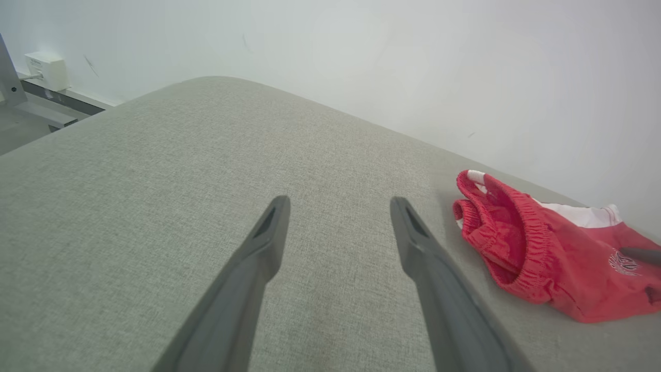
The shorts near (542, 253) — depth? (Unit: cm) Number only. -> 18.8
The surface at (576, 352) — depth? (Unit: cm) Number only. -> 19.0
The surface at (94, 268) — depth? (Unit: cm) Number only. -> 15.0
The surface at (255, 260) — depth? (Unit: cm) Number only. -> 7.6
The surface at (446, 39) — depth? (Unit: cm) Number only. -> 50.4
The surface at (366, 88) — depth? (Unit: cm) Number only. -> 58.6
